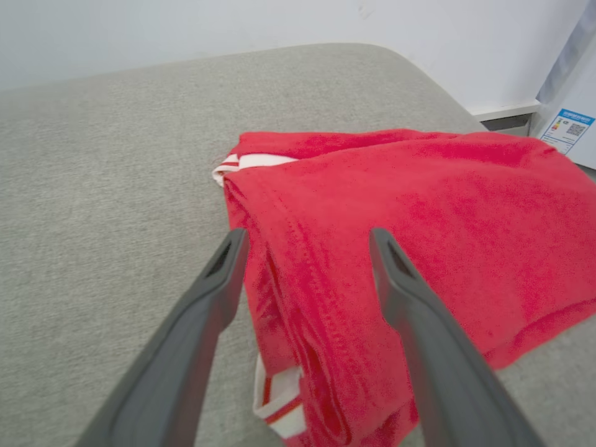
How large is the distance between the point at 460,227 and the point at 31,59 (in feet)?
2.04

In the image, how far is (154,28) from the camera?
0.46m

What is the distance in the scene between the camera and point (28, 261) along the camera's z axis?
163 millimetres

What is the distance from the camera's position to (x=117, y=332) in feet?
0.47

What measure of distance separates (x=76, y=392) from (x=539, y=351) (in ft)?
0.70

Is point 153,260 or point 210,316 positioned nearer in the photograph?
point 210,316

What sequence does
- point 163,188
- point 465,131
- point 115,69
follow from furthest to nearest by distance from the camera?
point 115,69
point 465,131
point 163,188

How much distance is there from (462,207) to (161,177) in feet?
0.60

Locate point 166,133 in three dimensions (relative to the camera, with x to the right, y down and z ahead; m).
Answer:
(-0.101, -0.070, 0.233)

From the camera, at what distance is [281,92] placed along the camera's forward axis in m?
0.27

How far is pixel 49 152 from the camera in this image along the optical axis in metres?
0.22

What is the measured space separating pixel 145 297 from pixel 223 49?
47.8 centimetres

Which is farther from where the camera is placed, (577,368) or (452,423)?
(577,368)

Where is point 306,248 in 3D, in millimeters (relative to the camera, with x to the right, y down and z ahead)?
(4, 10, 128)

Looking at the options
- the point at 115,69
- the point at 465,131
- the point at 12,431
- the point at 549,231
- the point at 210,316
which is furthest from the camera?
the point at 115,69

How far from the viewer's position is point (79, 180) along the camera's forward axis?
201mm

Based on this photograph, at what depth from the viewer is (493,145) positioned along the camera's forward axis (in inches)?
7.16

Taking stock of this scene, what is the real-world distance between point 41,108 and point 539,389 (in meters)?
0.41

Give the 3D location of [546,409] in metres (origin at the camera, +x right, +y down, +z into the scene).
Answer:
(0.109, 0.082, 0.125)

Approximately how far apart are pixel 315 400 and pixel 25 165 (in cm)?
25.0

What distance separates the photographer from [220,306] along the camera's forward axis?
0.08 m

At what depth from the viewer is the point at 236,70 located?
0.31 m

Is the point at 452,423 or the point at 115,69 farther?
the point at 115,69
